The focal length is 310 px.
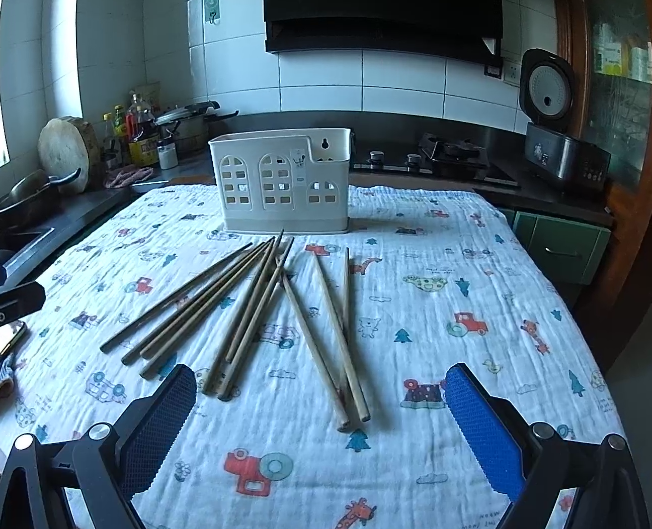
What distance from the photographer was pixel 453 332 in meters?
0.27

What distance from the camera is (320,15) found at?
0.85m

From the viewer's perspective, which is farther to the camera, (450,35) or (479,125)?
(479,125)

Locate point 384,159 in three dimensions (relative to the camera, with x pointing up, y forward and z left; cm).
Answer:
(32.1, 89.6, -17.7)

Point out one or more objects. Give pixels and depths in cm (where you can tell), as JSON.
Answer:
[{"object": "gas hob", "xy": [450, 155], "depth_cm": 89.2}, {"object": "rice cooker", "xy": [555, 130]}, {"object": "holder", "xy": [282, 186], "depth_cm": 41.2}, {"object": "chopsticks", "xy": [263, 306], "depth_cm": 29.9}]

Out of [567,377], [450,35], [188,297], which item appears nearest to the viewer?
[567,377]

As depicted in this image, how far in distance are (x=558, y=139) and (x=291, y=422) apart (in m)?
1.04

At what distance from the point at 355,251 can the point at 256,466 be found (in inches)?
11.43

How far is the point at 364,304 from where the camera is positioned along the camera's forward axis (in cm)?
30.9

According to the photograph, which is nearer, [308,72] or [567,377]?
[567,377]

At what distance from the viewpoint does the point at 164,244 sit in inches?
17.11

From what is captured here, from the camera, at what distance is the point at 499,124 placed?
1052 mm

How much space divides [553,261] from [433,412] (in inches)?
32.15

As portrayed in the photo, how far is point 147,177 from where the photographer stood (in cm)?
83.9

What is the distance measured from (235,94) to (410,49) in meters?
0.73

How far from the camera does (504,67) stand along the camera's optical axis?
0.91 metres

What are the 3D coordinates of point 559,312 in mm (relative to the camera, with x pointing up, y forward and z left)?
(-52, 286, -276)

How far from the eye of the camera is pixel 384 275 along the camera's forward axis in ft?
1.15
